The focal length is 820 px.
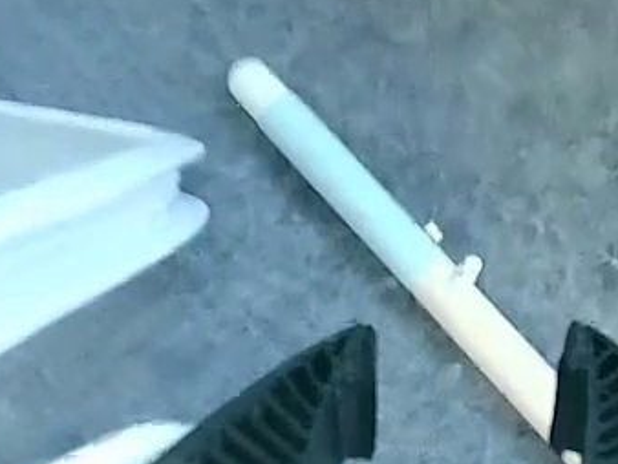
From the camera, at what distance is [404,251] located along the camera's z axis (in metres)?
0.192

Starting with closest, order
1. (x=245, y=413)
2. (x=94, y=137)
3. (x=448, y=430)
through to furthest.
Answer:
1. (x=245, y=413)
2. (x=448, y=430)
3. (x=94, y=137)

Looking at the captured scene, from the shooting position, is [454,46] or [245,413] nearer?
[245,413]

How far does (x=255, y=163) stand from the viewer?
0.694 ft

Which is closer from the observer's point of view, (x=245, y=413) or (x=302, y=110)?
(x=245, y=413)

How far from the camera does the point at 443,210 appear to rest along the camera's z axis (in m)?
0.201

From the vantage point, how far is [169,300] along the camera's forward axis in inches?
8.16

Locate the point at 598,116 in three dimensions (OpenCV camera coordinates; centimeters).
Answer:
(7.3, -2.9, 19.9)

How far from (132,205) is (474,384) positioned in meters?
0.091

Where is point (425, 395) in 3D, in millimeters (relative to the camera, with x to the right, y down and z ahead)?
(27, 38, 192)

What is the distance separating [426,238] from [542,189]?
0.106ft

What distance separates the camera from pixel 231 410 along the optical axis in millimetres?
111

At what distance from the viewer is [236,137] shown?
0.702ft

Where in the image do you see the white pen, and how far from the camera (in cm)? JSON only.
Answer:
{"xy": [362, 201], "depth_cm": 19.6}

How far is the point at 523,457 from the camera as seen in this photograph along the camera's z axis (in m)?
0.185

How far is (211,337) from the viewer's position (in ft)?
0.668

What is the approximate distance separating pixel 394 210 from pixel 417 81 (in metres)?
0.038

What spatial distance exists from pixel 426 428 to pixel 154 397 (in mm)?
64
